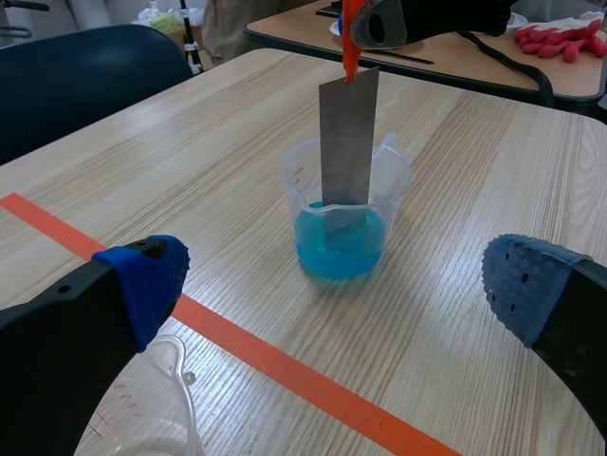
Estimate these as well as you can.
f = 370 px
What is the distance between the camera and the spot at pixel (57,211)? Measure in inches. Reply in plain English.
The range from the camera to the spot at pixel (57,211) is 14 in.
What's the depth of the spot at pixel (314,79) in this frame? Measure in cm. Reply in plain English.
The z-distance from the camera to the spot at pixel (314,79) is 62 cm.
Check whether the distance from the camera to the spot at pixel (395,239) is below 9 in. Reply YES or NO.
NO
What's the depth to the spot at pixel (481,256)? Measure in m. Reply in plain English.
The camera is separated from the spot at pixel (481,256) by 0.32 m.
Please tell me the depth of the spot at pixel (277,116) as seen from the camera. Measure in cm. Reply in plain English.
From the viewpoint of this photo, the spot at pixel (277,116) is 52 cm away.
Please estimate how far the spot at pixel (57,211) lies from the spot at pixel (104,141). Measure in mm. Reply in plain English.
The actual distance between the spot at pixel (57,211) and the spot at pixel (104,141) is close to 138 mm.
